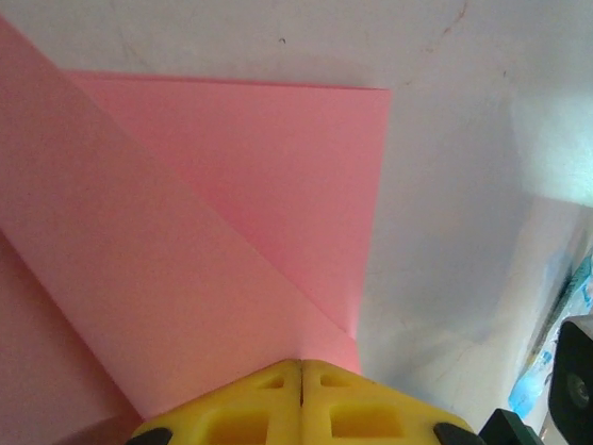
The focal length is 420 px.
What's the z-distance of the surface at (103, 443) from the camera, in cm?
Estimated at 7.0 cm.

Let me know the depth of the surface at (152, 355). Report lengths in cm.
Depth: 6.9 cm.

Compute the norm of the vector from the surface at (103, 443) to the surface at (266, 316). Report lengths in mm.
approx 36 mm

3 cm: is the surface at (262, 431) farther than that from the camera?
yes

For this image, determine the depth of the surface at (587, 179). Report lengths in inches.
The depth is 12.5 in.

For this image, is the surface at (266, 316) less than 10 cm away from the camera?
yes

